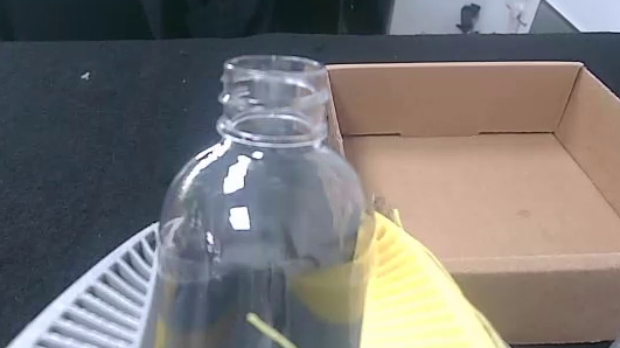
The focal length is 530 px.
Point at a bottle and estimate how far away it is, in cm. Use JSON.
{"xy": [266, 224], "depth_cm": 9.1}
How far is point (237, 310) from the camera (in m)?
0.090
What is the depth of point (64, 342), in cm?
8.5
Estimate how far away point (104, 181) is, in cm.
41.9
